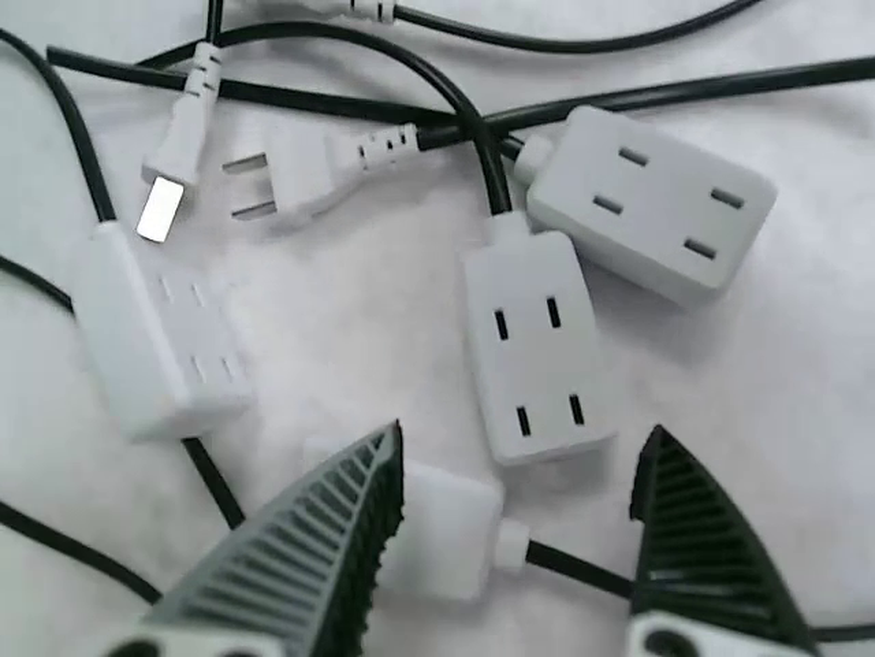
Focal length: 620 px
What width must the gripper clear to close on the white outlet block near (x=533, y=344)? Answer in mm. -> 27 millimeters
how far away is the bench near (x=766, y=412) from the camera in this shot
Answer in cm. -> 13.7 centimeters
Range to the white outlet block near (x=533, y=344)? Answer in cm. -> 13.7 centimeters
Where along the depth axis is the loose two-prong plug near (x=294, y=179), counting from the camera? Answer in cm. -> 14.4 centimeters
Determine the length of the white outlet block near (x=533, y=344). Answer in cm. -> 5.4 centimeters
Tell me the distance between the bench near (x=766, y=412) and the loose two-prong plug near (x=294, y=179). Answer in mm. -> 118 millimeters
